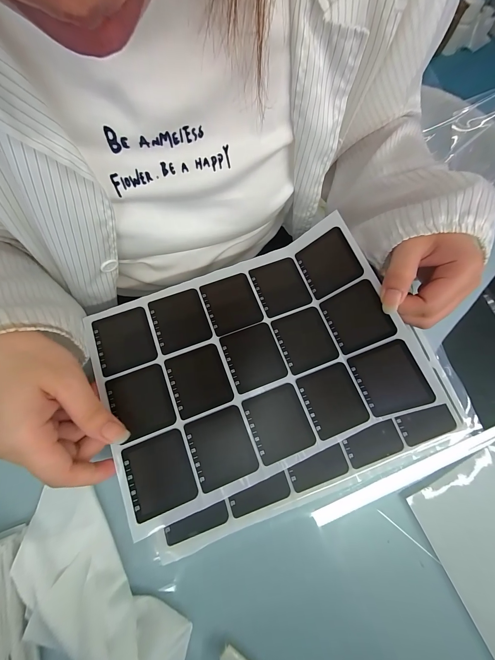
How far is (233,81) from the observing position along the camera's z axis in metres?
0.162

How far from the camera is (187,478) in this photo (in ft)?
0.659

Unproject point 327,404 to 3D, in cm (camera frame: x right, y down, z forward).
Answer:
(7.1, 6.6, 22.0)

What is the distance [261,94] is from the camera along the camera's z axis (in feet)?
0.563

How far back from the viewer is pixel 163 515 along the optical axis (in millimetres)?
193

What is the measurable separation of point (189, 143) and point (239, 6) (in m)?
0.080

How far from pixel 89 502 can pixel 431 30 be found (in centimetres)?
47.7

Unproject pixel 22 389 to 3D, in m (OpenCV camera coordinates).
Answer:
(-0.143, 0.038, 0.158)

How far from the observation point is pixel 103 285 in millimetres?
264

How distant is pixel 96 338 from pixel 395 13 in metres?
0.342

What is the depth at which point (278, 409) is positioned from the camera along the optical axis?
0.218 m

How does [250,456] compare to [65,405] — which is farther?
[250,456]

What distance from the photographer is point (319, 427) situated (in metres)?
0.214

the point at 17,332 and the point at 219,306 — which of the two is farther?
the point at 219,306

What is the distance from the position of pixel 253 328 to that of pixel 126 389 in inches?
4.94

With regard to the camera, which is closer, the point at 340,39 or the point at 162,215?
the point at 340,39

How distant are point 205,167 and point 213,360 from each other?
166 mm

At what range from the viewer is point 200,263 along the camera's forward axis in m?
0.312

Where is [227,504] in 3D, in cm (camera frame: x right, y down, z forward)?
(-1.6, 14.0, 19.8)

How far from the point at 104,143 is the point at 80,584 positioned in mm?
324

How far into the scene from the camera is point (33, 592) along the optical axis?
178 mm
